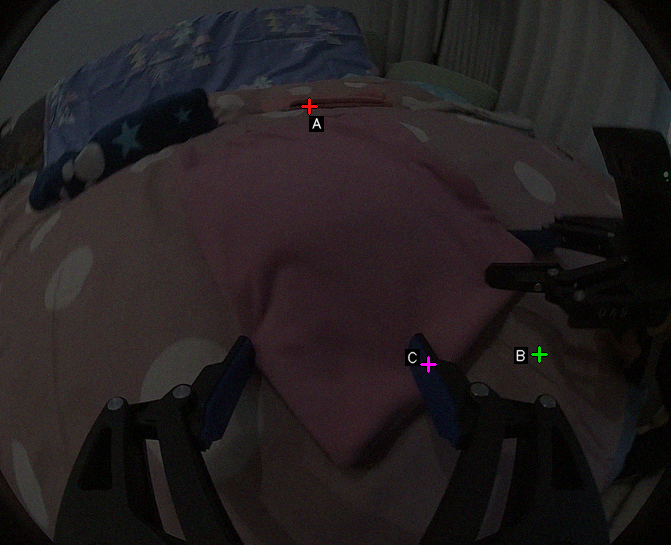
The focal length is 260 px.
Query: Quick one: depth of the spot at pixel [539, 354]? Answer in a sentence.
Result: The range from the camera to the spot at pixel [539, 354] is 11.3 cm.
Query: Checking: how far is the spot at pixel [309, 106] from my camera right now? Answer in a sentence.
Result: The spot at pixel [309, 106] appears at a camera distance of 34.1 cm.
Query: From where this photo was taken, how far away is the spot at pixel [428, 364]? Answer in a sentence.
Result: The spot at pixel [428, 364] appears at a camera distance of 9.0 cm.
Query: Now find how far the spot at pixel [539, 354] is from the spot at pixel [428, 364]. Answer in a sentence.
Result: The actual distance between the spot at pixel [428, 364] and the spot at pixel [539, 354] is close to 9.3 cm.
